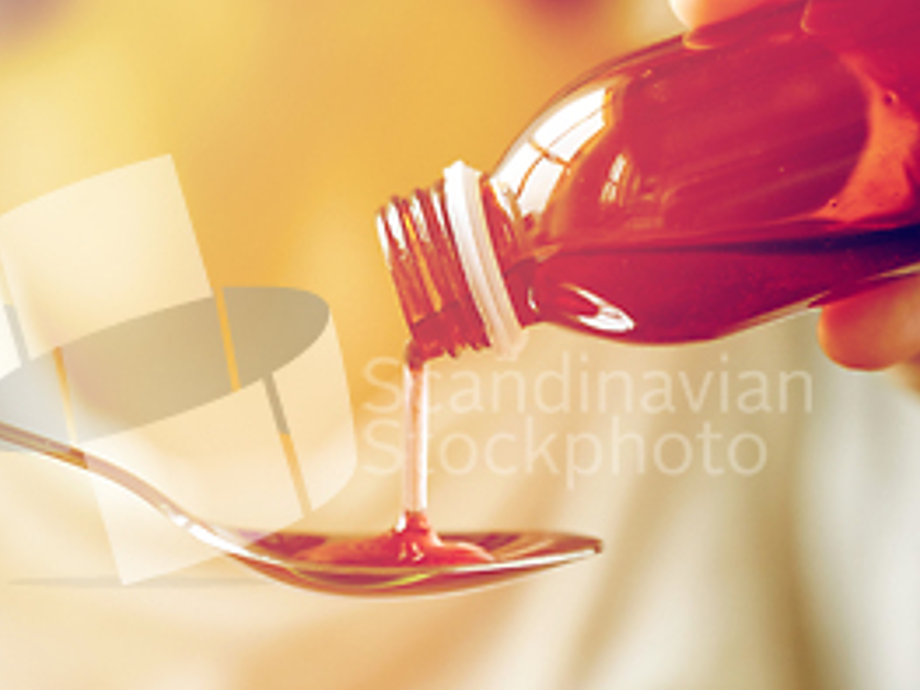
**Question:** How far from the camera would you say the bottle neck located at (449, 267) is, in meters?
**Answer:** 0.216 meters

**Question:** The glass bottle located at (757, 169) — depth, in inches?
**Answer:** 8.1 inches

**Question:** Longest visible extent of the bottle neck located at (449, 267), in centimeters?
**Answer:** 2.5 centimeters

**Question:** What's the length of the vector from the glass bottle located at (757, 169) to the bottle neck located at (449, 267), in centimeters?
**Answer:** 4.7 centimeters

